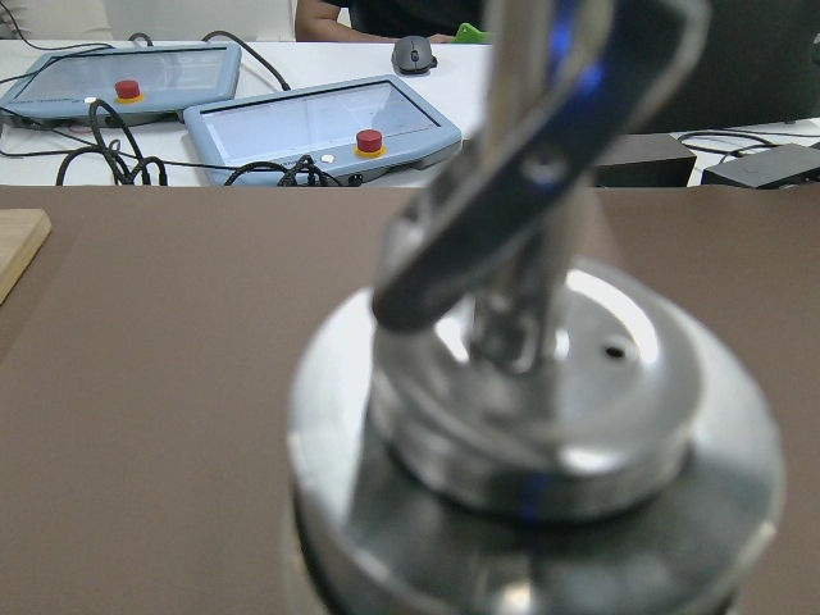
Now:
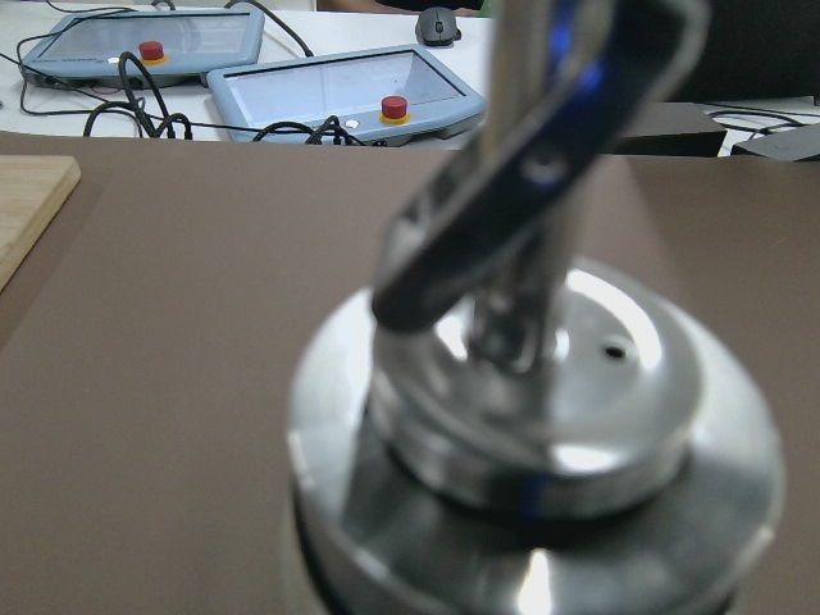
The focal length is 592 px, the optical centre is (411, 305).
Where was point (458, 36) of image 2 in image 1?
[433, 64]
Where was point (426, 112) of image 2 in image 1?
[401, 144]
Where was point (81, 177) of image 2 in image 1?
[51, 229]
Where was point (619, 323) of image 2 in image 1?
moved
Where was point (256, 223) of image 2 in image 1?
[227, 271]
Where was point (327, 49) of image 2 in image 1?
[304, 81]
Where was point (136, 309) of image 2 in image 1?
[104, 366]
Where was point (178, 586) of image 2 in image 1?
out of view
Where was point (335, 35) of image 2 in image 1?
[312, 66]
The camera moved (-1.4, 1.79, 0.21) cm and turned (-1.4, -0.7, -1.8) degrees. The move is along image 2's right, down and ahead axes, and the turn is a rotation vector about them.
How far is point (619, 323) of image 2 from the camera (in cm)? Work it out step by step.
Same point in image 1: it moved, so can't triangulate
Depth ≈ 12.7 cm
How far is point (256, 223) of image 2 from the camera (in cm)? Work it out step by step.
Same point in image 1: (227, 271)
Lens distortion: small
Without the rotation = (227, 271) rotated by (1.4, 0.7, 1.8) degrees = (236, 251)
Disparity in y = 251 − 223 = 28 px
Pixels from centre = 251 − 305 = -54 px
Depth = (focal length × move down − pixels from centre × move ahead) / disparity = (592 × 1.79 − (-54) × 0.21) / 28 = (1059.68 − (-11.34)) / 28 = 1071.02 / 28 = 38.3 cm
